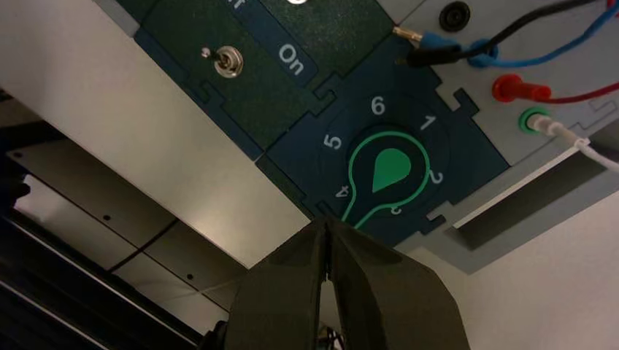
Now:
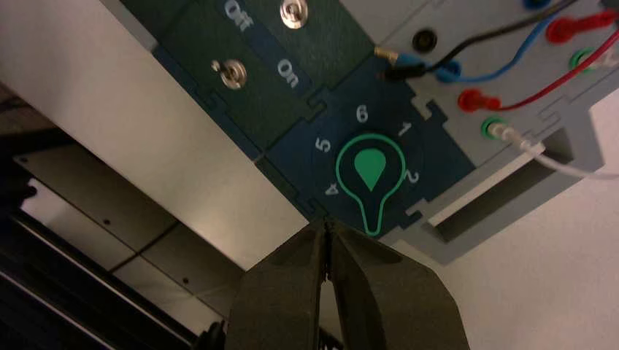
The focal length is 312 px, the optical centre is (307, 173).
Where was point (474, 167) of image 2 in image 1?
[508, 165]
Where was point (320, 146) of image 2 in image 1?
[330, 143]
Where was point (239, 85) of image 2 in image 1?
[234, 74]
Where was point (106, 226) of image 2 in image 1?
[106, 222]
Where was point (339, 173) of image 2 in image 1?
[351, 174]
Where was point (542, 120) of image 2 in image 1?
[595, 110]
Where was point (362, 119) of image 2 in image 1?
[378, 111]
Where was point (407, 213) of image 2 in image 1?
[429, 217]
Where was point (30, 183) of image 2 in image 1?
[25, 180]
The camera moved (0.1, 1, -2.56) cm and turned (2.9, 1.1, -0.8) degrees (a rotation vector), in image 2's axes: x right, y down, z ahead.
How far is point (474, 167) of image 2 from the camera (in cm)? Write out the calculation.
Same point in image 1: (508, 165)
Lens distortion: small
Without the rotation = (508, 165) rotated by (-2.9, -1.1, 0.8) degrees = (500, 184)
Disparity in x = 500 − 474 = 26 px
Pixels from centre = 500 − 307 = 193 px
Depth = (focal length × move right − pixels from centre × move ahead) / disparity = (312 × 0.1 − 193 × (-2.56)) / 26 = (31.2 − (-494.08)) / 26 = 525.28 / 26 = 20.2 cm
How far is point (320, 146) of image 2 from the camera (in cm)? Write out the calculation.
Same point in image 1: (330, 143)
Lens distortion: small
Without the rotation = (330, 143) rotated by (-2.9, -1.1, 0.8) degrees = (324, 159)
Disparity in y = 159 − 146 = 13 px
Pixels from centre = 159 − 173 = -14 px
Depth = (focal length × move down − pixels from centre × move ahead) / disparity = (312 × 1 − (-14) × (-2.56)) / 13 = (312 − 35.84) / 13 = 276.16 / 13 = 21.2 cm
